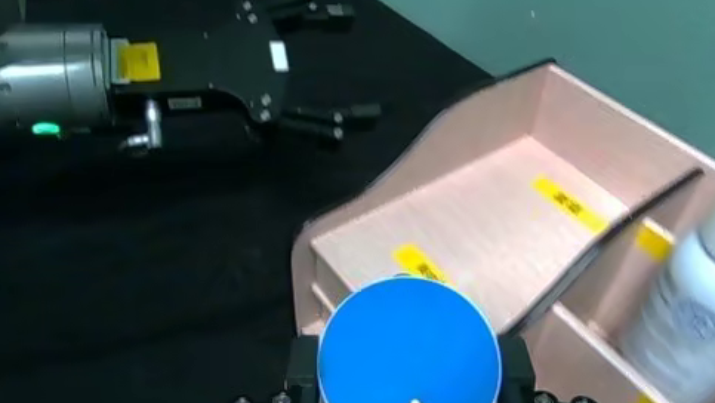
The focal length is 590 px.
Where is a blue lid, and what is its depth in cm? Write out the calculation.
Position in the image: (409, 351)
Opposite edges: (319, 367), (501, 367)
Apparent span = 501 - 319 = 182 px
True span ≈ 4.6 cm
Depth = focal length * true span / apparent span = 590 * 4.6 / 182 = 14.9 cm
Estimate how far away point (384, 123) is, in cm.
53.2
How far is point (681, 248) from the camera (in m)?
0.220
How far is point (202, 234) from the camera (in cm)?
41.4
